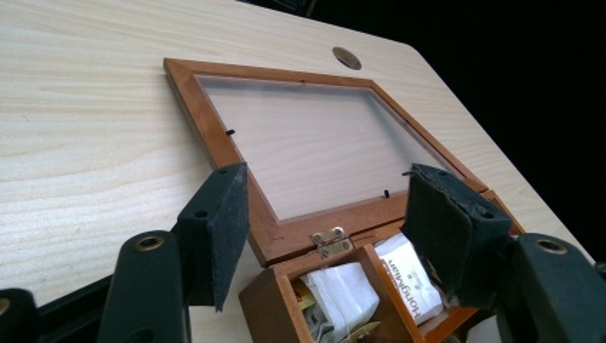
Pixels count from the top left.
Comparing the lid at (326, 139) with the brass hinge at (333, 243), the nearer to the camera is the brass hinge.
